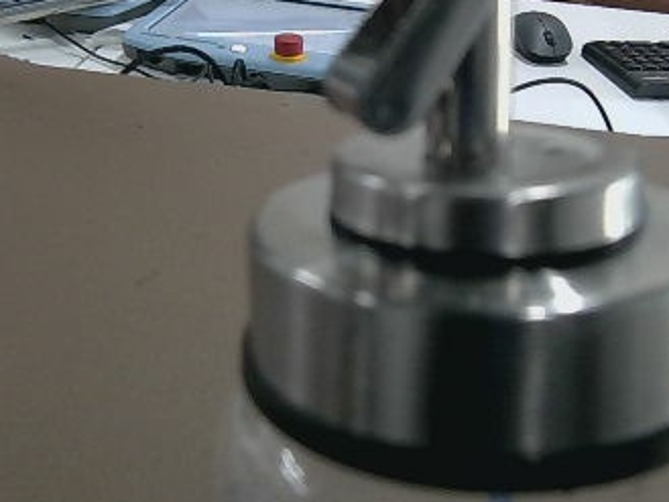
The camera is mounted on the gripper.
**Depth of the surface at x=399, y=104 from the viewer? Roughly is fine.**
~7 in

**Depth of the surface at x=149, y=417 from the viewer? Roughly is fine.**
~14 in

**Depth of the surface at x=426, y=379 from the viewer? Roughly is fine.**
~7 in

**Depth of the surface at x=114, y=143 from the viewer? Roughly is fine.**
~21 in

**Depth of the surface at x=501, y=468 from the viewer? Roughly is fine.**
~7 in

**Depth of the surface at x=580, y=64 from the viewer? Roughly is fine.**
~41 in

